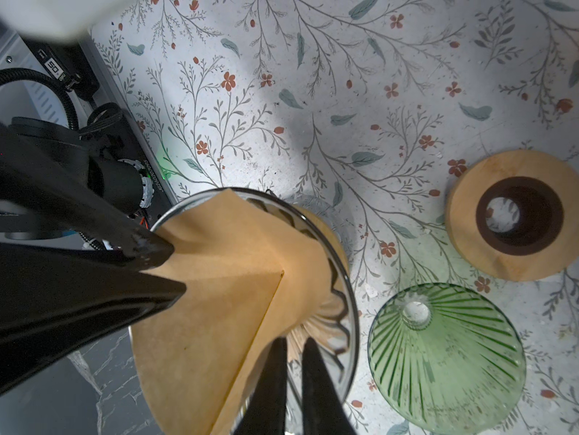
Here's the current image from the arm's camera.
What's the depth to the green funnel near (444,358) in centimeters? Format: JSON

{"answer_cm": 22.4}

Depth reading at the spot at (190,74) in centimeters? Format: JSON

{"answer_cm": 29.2}

Is the spot at (179,181) less than 40 cm from the camera? Format: JSON

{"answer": true}

I need to know if the spot at (175,315) is closer than 9.6 cm to the camera. Format: JSON

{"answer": false}

